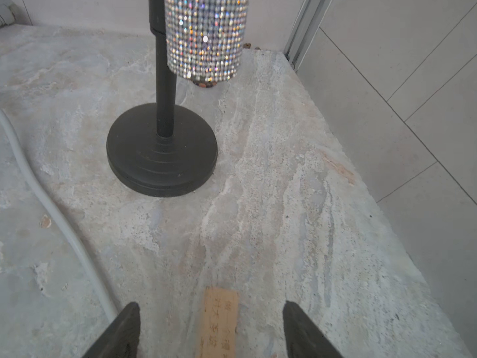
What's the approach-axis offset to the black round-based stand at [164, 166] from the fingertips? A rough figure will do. 0.13 m
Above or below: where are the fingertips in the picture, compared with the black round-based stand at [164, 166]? Below
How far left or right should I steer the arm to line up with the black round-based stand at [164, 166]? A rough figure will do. Left: 0.05 m
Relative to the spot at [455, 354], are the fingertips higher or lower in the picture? Higher
